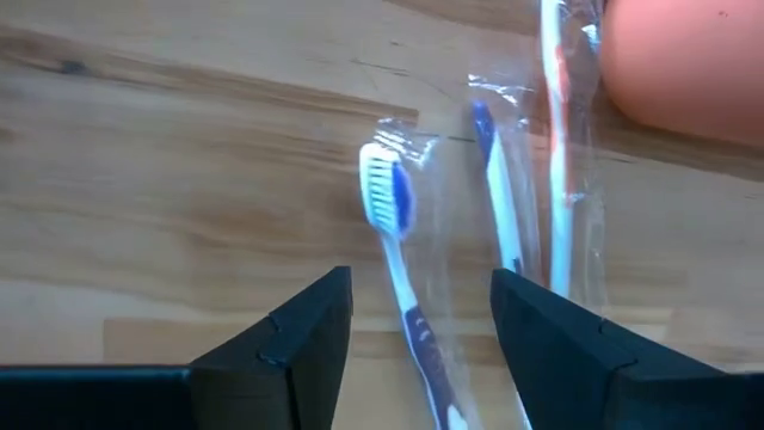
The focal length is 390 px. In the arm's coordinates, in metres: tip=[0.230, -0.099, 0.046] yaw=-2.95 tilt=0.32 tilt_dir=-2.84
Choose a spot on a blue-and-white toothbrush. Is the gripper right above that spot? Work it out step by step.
Blue-and-white toothbrush: pixel (386, 183)
Spot straight below the gripper: (378, 239)
Error right in the picture: about 0.000 m
Error up in the picture: about 0.022 m
Picture right, in the arm's axes = (cos(yaw), sin(yaw)) = (cos(-2.95), sin(-2.95)) = (-0.982, -0.190)
Picture up, in the arm's axes = (-sin(yaw), cos(yaw)) = (0.190, -0.982)
Move = error right * picture right + error up * picture up = 0.000 * (-0.982, -0.190) + 0.022 * (0.190, -0.982) = (0.004, -0.022) m
New position = tip + move = (0.230, -0.099) + (0.004, -0.022) = (0.234, -0.121) m
Length of the move = sqrt(0.004^2 + (-0.022)^2) = 0.022 m
Lined up (within 0.02 m)? 0.022 >= 0.02, so no
